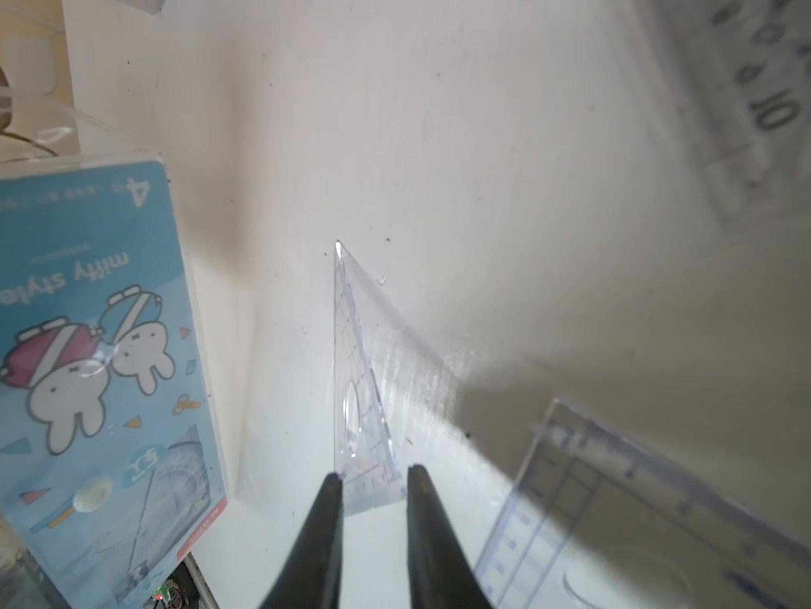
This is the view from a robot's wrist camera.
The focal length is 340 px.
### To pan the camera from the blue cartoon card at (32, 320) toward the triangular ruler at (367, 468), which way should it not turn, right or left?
left

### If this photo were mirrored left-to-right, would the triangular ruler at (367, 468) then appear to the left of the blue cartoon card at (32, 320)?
yes

